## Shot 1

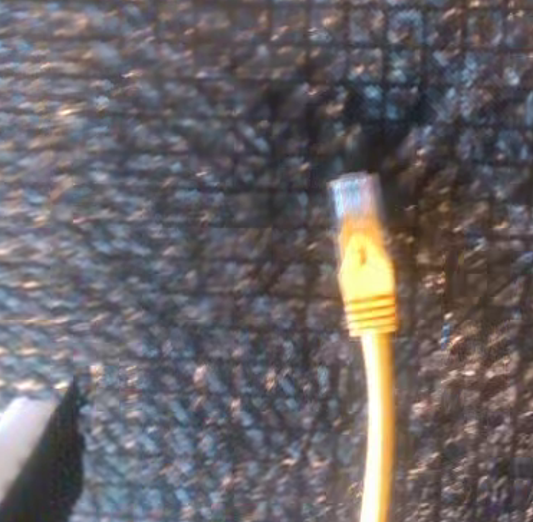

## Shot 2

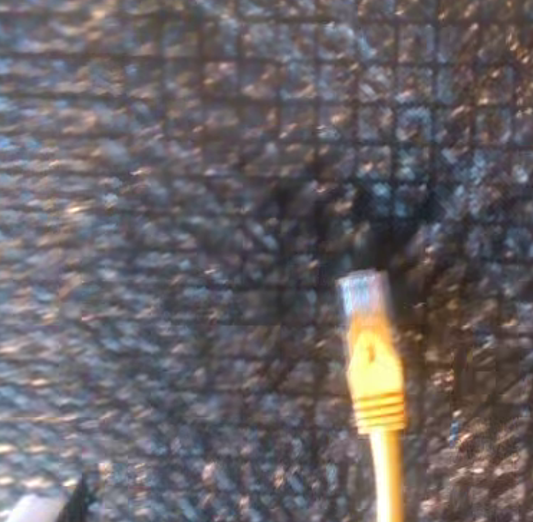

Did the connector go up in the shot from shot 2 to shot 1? yes
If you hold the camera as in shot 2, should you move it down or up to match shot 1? down
